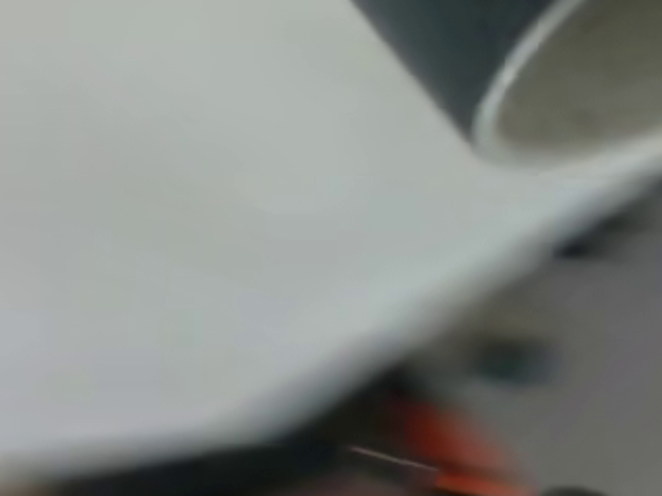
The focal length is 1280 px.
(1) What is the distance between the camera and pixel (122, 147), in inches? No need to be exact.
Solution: Approximately 14 inches.
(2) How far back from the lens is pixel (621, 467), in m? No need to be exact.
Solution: Approximately 1.29 metres.
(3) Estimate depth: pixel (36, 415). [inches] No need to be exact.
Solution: Approximately 22 inches.
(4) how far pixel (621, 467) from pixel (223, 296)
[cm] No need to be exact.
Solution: Approximately 86 centimetres.
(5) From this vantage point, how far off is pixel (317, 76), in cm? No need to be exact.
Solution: Approximately 38 centimetres.
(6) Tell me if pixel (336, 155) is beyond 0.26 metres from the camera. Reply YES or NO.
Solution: YES.
